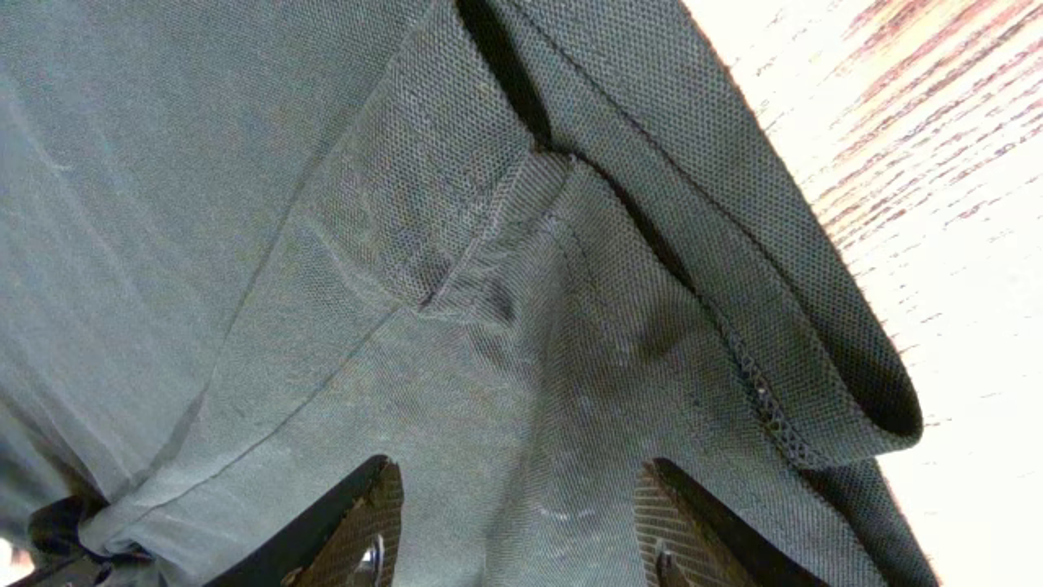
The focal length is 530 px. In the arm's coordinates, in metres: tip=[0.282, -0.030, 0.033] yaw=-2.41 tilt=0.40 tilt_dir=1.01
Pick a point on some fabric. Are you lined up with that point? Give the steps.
Fabric: at (411, 230)
Where the gripper would land: (579, 359)
Gap right in the image ≈ -0.043 m
Gap up in the image ≈ 0.027 m
Image right, in the arm's axes = (cos(yaw), sin(yaw)) = (cos(-2.41), sin(-2.41)) = (-0.744, -0.668)
Image up, in the arm's axes = (-sin(yaw), cos(yaw)) = (0.668, -0.744)
Move = gap right * image right + gap up * image up = -0.043 * (-0.744, -0.668) + 0.027 * (0.668, -0.744) = (0.050, 0.009) m
Target = tip + move = (0.282, -0.030) + (0.050, 0.009) = (0.332, -0.021) m
Length of the move = sqrt(0.050^2 + 0.009^2) = 0.051 m
Lined up (within 0.02 m)? 0.051 >= 0.02, so no
